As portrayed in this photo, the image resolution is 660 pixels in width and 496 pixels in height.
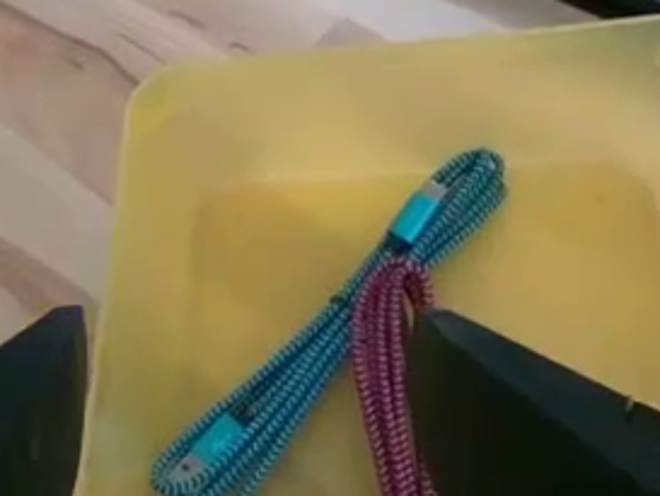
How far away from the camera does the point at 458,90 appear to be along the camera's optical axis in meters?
0.283

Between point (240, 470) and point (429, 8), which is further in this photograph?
point (429, 8)

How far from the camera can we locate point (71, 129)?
1.123 ft

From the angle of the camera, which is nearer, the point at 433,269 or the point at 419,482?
the point at 419,482

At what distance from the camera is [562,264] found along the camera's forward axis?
0.295 m

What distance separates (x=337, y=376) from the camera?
281mm

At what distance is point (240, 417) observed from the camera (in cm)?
26.3

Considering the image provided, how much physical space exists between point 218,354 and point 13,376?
213mm

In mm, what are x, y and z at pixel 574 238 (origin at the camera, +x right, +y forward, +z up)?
(84, 299, 4)

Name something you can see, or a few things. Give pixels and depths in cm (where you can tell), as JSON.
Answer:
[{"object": "bin", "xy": [579, 146], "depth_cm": 30.7}, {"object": "teal braided cord", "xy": [325, 364]}, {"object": "red braided cord", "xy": [397, 436]}]

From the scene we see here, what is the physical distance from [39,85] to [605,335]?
0.852 ft

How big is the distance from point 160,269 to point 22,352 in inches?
7.92

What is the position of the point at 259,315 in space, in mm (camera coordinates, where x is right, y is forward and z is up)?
(-27, 295, -25)

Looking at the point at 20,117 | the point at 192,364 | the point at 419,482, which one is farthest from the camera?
the point at 20,117

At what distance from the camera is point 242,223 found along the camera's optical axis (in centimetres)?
31.2

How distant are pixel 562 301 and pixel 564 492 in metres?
0.217

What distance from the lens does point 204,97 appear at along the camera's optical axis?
0.281 metres

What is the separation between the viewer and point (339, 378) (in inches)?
11.06
